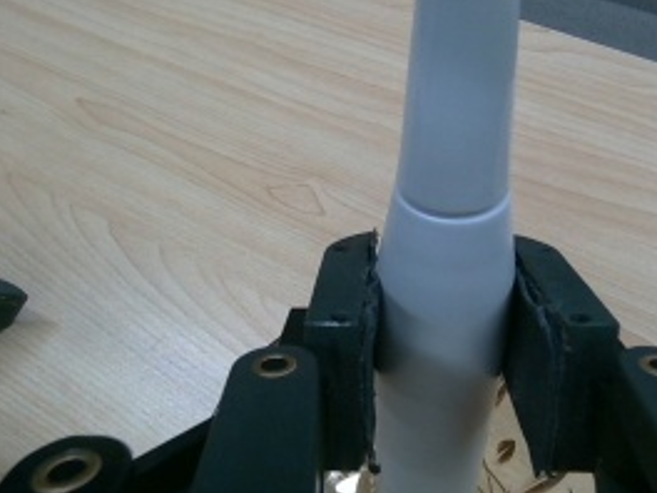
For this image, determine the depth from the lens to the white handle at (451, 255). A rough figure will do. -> 0.08 metres
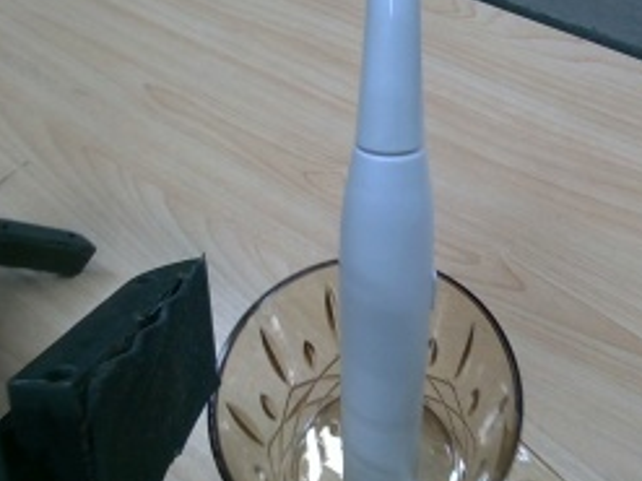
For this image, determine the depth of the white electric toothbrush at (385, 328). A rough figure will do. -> 0.14 metres
